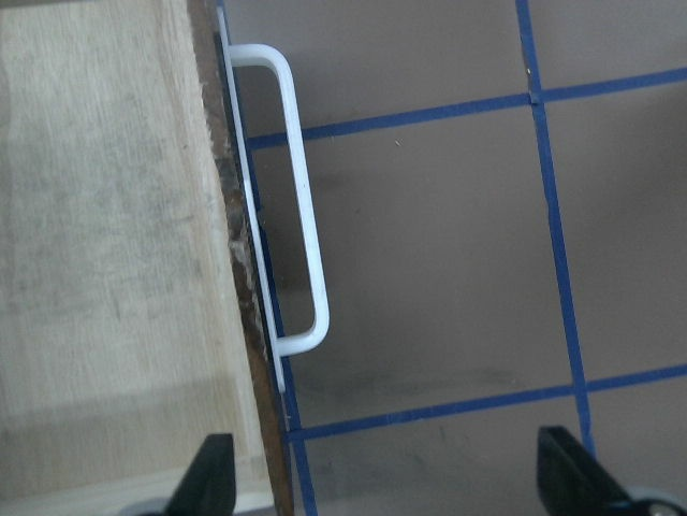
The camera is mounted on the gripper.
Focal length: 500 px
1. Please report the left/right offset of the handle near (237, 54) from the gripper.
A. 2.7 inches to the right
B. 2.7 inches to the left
B. 2.7 inches to the left
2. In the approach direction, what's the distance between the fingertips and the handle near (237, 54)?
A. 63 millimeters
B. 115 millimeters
B. 115 millimeters
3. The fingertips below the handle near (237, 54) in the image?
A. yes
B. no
A. yes
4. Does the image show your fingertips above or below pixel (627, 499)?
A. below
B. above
B. above
